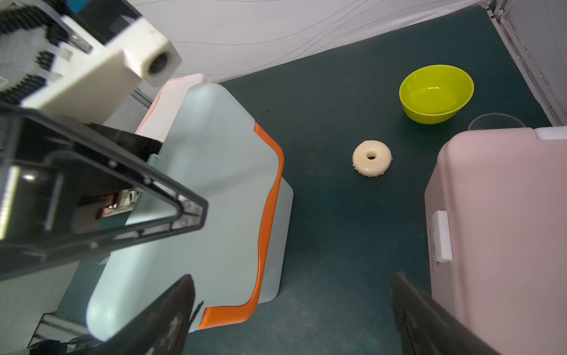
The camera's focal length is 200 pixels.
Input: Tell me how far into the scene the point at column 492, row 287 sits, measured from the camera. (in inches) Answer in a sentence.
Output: From where the picture was taken, the point at column 492, row 287 is about 6.5in away.
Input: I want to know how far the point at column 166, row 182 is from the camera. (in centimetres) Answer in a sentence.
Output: The estimated depth of the point at column 166, row 182 from the camera is 11.1cm.
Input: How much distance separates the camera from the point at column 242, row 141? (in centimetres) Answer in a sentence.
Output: Relative to the camera, the point at column 242, row 141 sits at a depth of 24.0cm.
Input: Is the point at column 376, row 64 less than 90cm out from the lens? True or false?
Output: true
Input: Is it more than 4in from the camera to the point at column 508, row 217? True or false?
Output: true
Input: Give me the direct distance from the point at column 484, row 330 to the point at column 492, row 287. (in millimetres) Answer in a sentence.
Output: The distance from the point at column 484, row 330 to the point at column 492, row 287 is 33mm.
